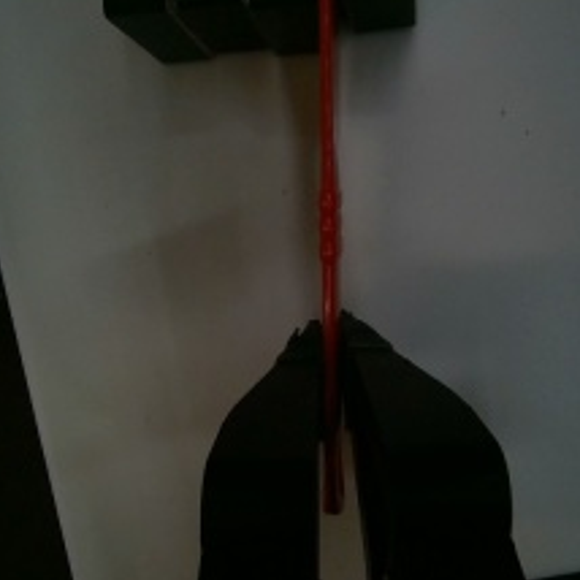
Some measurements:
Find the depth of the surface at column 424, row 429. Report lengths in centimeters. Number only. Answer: 7.9
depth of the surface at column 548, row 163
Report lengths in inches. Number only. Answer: 4.4
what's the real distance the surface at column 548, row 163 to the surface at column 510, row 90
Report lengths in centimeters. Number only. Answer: 1.8
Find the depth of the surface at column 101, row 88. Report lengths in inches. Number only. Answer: 5.3
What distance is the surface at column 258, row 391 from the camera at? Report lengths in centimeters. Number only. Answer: 9.8
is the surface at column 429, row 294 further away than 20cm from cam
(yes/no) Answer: no
